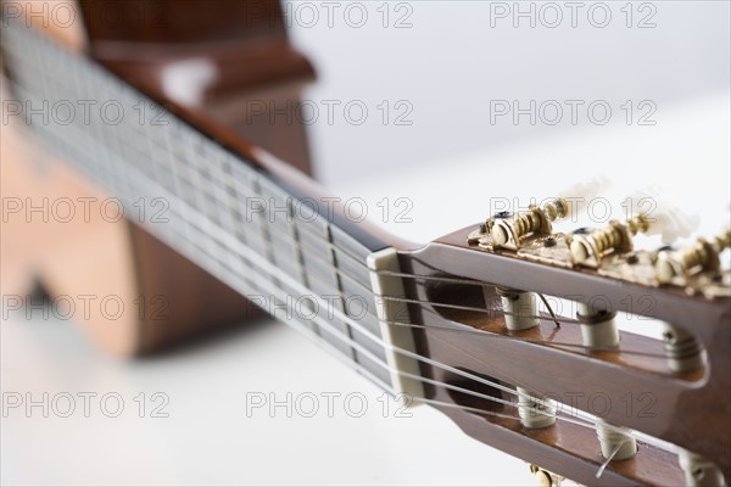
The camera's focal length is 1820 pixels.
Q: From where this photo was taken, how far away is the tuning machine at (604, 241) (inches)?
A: Approx. 21in.
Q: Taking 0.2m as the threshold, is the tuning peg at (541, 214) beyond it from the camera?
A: Yes.
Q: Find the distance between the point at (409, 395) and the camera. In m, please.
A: Approx. 0.63m.
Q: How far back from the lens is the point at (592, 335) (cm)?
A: Approx. 54cm.
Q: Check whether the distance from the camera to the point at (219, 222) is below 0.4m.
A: No.
